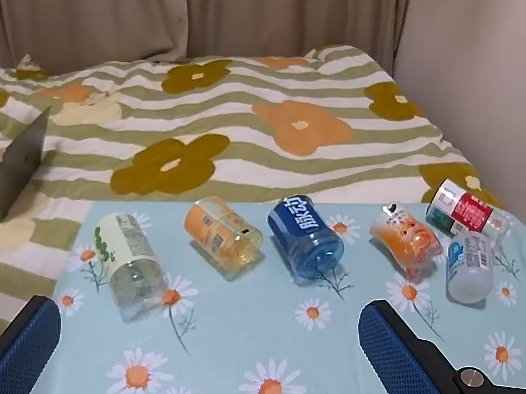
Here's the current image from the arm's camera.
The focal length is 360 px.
Query: If this photo were printed on thin paper and viewed through the back against a light, would the red-label cup seen at x=466, y=214 appear to the right or left of the open laptop seen at x=6, y=178?
Result: Left
Query: If the open laptop seen at x=6, y=178 were slid sideways to the nearer side edge of the photo, which edge would it reach, right or left?
Result: Left
Query: Would shoving the white cup seen at x=468, y=267 rightward bring it closer to the middle of the picture?
Result: No
Query: Pushing the white cup seen at x=468, y=267 from its left side in the image, would it travel toward the edge or the middle of the photo?
Result: The edge
Query: If a robot misplaced the blue cup seen at x=305, y=235 onto the pale orange cup seen at x=223, y=235's location, which direction in the image fixes it, left or right?
Result: Right
